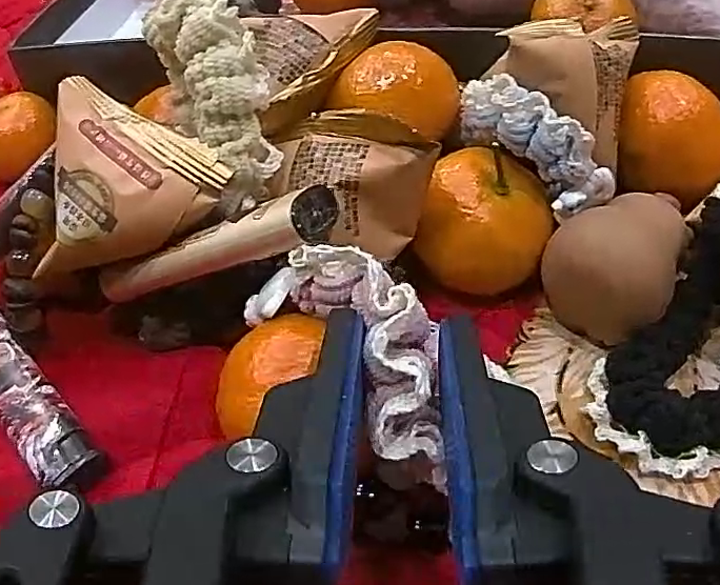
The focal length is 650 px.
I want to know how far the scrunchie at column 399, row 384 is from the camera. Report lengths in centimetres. 11.5 centimetres
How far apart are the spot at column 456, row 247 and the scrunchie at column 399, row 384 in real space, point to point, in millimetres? 57 millimetres
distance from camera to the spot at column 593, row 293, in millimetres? 151 millimetres
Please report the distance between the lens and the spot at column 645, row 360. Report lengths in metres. 0.139 metres
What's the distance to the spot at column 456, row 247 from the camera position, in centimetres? 16.1 centimetres
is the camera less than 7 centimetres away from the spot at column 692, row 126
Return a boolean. false
